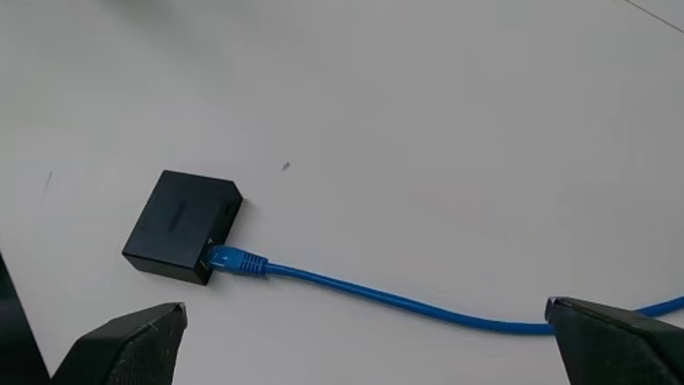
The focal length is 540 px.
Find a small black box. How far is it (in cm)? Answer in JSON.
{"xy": [189, 214], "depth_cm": 27.5}
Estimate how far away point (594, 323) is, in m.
0.09
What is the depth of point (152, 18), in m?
0.38
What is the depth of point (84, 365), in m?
0.07
